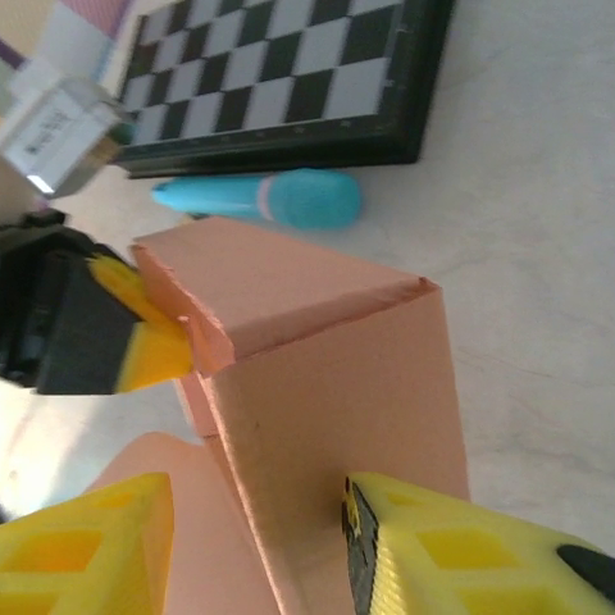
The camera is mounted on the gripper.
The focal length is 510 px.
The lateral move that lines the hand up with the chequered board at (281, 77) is 22 mm to the right.
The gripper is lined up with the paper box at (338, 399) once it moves 16 mm to the right and 15 mm up.
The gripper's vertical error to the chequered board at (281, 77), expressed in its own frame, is 62 mm up.
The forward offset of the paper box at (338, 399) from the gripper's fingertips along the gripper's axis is 11 mm.
